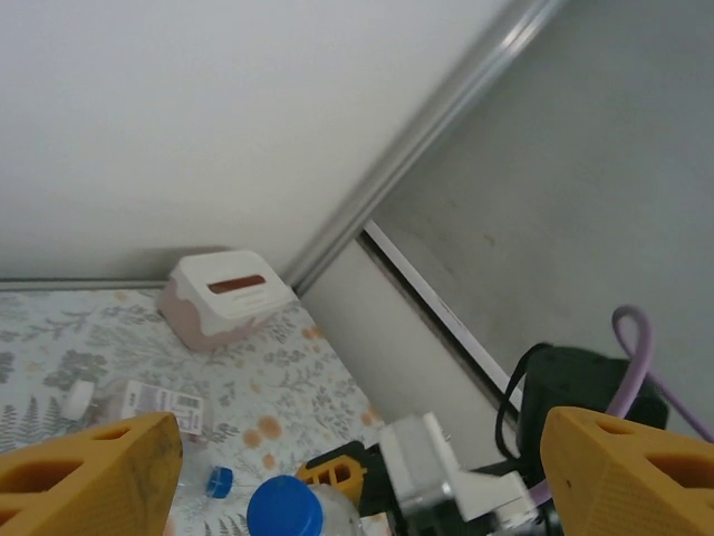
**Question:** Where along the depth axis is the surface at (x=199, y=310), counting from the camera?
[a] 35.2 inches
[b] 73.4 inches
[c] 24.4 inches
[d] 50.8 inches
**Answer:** c

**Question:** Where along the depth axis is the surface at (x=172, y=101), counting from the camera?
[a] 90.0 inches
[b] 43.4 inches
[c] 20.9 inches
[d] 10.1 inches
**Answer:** c

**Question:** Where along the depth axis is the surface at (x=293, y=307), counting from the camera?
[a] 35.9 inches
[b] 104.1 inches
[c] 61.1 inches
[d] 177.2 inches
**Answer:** a

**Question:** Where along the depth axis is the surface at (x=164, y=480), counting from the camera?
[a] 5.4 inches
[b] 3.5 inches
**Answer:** b

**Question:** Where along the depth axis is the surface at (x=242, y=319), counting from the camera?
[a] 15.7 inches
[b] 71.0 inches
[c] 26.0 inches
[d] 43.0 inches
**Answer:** c

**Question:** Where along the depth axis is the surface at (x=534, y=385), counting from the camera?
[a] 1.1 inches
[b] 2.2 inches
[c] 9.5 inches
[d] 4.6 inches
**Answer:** c

